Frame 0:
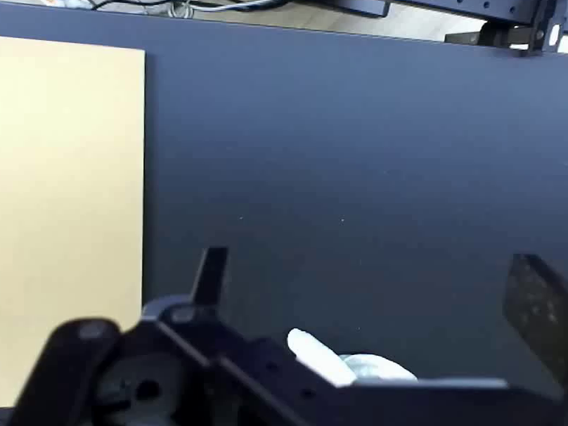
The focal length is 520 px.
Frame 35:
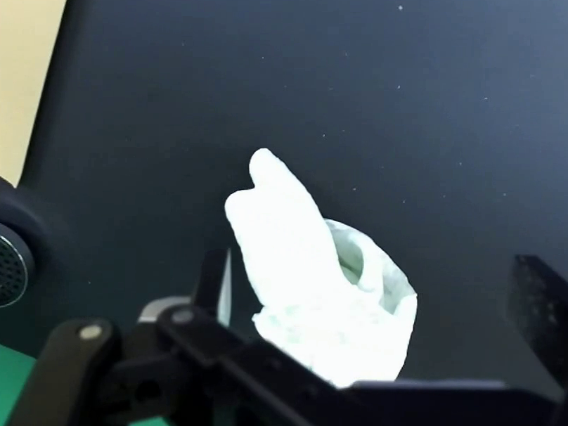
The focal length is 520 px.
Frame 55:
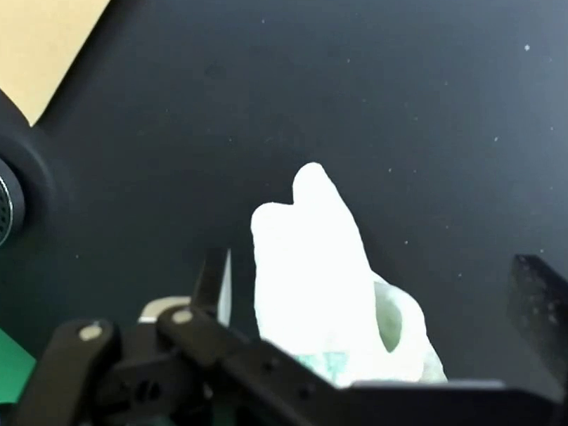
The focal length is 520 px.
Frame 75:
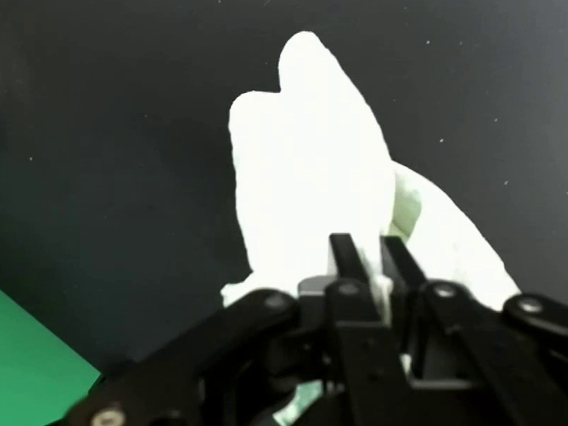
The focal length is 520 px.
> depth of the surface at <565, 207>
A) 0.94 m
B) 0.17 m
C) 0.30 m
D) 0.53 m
C
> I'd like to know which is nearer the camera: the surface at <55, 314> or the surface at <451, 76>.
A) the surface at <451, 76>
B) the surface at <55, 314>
A
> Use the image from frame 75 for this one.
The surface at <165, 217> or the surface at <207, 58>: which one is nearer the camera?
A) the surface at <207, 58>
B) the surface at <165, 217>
A
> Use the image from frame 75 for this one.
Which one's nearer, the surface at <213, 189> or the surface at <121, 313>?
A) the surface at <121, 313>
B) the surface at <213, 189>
B
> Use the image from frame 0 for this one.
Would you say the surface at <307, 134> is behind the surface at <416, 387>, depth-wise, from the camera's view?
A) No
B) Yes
B
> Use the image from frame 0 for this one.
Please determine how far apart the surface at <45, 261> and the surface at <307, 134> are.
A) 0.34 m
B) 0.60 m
A
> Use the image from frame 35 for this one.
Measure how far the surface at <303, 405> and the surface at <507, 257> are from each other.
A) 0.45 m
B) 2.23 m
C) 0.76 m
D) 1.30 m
A
